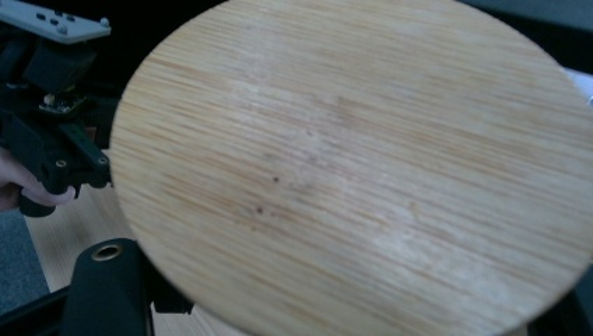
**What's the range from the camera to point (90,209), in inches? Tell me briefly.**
From the lens, point (90,209) is about 11.6 in away.

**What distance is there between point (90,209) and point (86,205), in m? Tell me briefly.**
The actual distance between point (90,209) and point (86,205) is close to 0.009 m.

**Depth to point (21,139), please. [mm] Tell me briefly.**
The range from the camera to point (21,139) is 186 mm.

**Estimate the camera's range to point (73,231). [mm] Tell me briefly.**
Measured from the camera, point (73,231) is 277 mm away.

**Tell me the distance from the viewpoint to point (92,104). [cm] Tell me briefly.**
The distance between the lens and point (92,104) is 22.4 cm.

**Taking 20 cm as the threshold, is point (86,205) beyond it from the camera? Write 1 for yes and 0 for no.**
1

